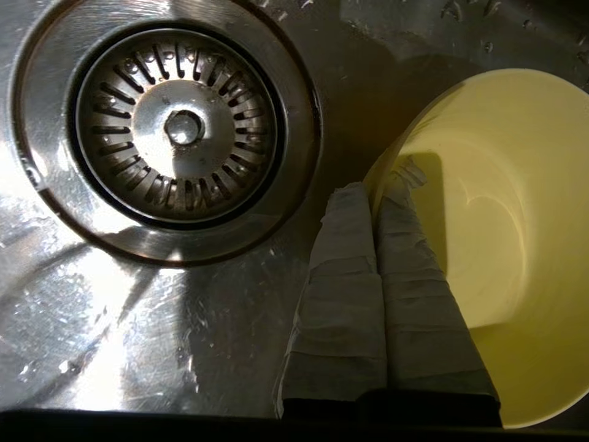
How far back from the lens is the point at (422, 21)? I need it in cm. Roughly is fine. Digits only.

19

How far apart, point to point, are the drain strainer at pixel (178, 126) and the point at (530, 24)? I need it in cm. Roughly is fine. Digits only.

19

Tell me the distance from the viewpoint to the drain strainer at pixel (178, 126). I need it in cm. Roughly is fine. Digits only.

19

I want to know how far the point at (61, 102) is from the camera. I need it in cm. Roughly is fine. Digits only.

18

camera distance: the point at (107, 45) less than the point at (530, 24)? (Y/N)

Y.

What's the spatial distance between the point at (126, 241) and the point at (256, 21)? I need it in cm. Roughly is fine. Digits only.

12

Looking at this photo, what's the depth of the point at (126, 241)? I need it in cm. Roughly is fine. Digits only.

20

